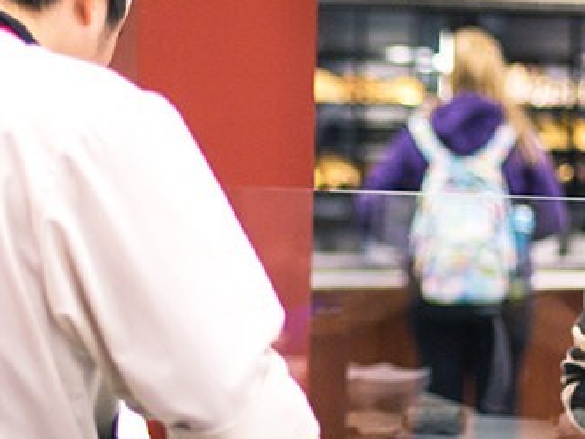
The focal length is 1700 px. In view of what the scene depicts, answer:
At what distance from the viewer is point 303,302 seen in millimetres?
3068

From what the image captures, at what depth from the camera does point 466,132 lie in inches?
240

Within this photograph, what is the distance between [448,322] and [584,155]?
4.59 m

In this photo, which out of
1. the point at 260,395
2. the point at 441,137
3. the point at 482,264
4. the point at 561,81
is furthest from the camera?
the point at 561,81

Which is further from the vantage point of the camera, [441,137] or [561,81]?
[561,81]

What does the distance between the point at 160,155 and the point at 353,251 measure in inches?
66.5

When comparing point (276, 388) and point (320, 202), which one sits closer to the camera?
point (276, 388)

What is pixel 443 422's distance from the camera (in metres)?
3.28

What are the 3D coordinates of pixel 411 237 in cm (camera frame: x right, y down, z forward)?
(24, 4, 343)

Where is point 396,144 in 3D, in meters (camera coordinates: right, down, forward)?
(0.38, -0.27, 6.24)

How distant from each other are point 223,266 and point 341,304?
5.04 ft

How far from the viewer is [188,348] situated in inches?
67.4

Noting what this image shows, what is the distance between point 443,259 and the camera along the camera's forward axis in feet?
11.6

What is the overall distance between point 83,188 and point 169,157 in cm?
10

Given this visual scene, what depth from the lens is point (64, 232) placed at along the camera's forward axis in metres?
1.71

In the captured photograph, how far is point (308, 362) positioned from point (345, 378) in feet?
0.39

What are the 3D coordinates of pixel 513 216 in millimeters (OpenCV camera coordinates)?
(393, -5, 3014)

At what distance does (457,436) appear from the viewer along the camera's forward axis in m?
3.22

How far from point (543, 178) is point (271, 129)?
3781 millimetres

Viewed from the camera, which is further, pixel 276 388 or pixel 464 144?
pixel 464 144

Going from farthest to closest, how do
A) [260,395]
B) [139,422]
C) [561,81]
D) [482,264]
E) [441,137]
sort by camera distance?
[561,81] → [441,137] → [482,264] → [139,422] → [260,395]

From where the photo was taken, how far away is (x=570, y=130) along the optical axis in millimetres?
8256

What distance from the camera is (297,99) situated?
10.3 feet
